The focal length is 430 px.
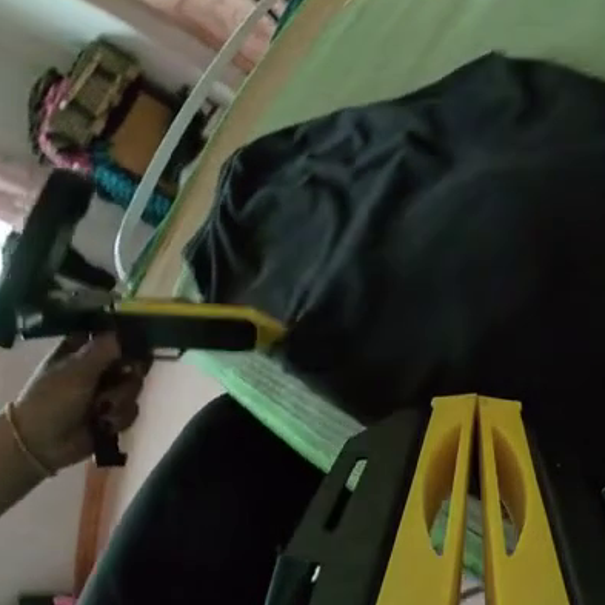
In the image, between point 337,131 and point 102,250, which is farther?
point 102,250

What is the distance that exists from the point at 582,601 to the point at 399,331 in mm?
220

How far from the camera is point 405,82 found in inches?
18.97

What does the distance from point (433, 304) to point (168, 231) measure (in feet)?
2.831

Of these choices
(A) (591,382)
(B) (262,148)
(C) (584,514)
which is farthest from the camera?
(B) (262,148)

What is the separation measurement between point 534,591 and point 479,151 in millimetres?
296

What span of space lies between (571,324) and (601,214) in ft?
0.212

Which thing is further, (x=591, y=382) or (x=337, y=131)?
(x=337, y=131)

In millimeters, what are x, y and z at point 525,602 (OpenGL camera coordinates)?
(33, -47, -51)

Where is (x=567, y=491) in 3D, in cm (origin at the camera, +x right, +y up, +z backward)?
(5.2, -3.7, -6.9)

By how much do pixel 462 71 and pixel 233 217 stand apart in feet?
1.018

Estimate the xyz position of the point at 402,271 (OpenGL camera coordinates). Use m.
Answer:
(0.064, 0.021, -0.284)

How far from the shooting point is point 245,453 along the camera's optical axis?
17.47 inches

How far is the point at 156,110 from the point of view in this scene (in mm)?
2688

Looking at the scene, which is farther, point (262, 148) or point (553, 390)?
point (262, 148)

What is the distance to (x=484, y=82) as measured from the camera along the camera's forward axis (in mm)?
339

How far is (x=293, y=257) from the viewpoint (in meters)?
0.417

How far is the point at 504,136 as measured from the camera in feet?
0.925

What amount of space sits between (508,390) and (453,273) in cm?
8.4

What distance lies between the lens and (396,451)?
9.1cm

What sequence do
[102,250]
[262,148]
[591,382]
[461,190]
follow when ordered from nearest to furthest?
[591,382], [461,190], [262,148], [102,250]

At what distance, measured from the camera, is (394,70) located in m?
0.518

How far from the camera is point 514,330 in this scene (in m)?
0.197
